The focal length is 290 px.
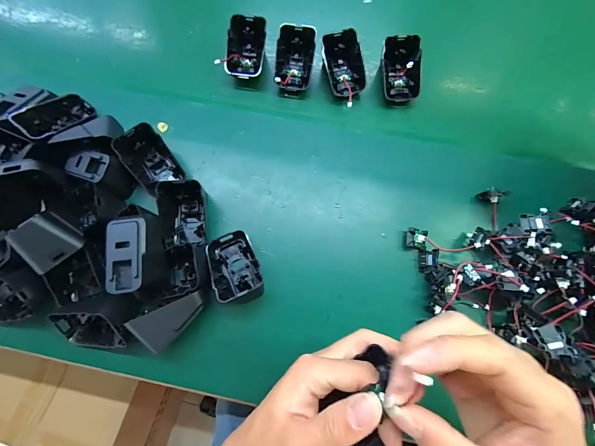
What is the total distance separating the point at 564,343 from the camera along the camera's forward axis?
0.233 meters

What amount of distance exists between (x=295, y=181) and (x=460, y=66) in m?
0.776

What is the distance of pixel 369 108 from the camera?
0.360 m

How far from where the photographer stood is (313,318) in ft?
0.939

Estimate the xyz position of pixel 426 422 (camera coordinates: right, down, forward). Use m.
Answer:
(0.069, 0.107, 0.156)

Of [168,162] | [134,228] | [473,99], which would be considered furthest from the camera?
[473,99]

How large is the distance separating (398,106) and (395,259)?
0.187 meters

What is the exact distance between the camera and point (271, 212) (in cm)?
31.0

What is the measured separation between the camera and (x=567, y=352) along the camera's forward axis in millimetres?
232

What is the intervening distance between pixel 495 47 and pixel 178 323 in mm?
958

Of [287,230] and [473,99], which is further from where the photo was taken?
[473,99]

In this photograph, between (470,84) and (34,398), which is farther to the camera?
(470,84)

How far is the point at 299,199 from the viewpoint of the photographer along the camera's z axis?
313 millimetres

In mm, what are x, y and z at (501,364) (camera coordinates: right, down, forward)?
(95, 66, 135)

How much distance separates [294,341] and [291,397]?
0.283 ft

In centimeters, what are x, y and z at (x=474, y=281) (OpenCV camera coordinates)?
(16.7, 5.5, 27.4)

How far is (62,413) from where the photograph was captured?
0.568 metres

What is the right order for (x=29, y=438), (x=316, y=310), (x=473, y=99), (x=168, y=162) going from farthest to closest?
(x=473, y=99) → (x=29, y=438) → (x=168, y=162) → (x=316, y=310)

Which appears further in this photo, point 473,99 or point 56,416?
point 473,99

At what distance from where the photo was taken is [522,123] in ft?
2.333

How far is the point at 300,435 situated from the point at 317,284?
0.141 m

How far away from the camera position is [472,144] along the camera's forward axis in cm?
80.6

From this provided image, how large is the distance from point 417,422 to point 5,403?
950 millimetres
